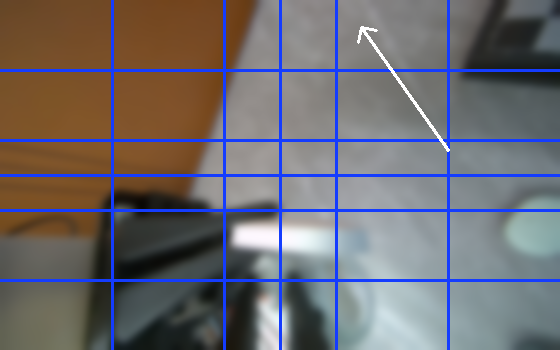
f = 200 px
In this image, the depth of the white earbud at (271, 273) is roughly 3.4 inches.
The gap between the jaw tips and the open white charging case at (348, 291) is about 1.5 inches.
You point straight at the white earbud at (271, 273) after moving 0.0 inches to the right and 0.4 inches up.
